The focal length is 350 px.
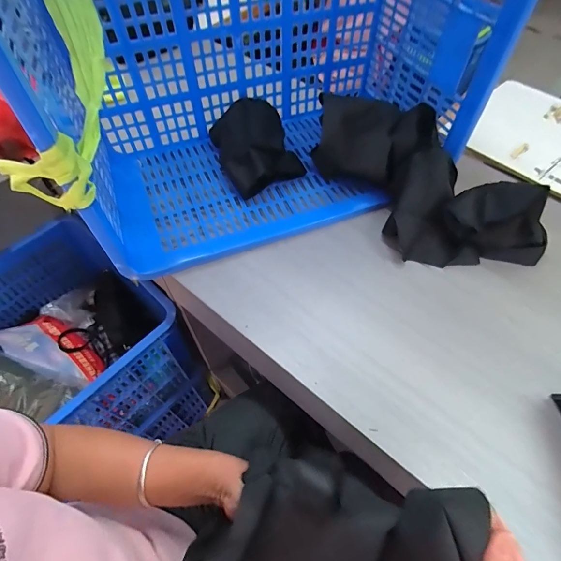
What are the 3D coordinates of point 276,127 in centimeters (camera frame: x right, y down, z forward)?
(-0.8, -29.1, 66.8)

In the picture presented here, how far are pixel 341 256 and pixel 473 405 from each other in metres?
0.283

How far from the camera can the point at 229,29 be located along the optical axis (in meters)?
0.603

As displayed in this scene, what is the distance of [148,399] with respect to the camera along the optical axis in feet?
2.610

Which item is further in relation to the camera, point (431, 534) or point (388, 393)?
point (388, 393)

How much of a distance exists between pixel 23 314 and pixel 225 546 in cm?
83.6

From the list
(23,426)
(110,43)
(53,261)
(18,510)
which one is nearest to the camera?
(18,510)

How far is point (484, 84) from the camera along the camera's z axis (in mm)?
515

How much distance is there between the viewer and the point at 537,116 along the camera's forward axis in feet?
2.523

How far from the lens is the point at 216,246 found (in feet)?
1.910

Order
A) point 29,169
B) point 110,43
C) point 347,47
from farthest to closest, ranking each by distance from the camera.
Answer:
point 347,47, point 110,43, point 29,169

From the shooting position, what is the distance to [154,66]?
0.594 m

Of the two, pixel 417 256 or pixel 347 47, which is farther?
pixel 347 47

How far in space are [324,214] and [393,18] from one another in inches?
15.09

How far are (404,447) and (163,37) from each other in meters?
0.698

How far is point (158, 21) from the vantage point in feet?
1.792

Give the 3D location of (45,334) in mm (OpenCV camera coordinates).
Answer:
(-558, 128, 830)

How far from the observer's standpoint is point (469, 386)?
479 mm

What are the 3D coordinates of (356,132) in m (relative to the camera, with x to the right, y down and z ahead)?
(0.124, -0.242, 0.572)

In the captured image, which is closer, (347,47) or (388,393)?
(388,393)

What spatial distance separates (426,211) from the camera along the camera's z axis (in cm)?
56.2

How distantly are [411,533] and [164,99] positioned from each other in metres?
0.724

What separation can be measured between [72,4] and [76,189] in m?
0.264
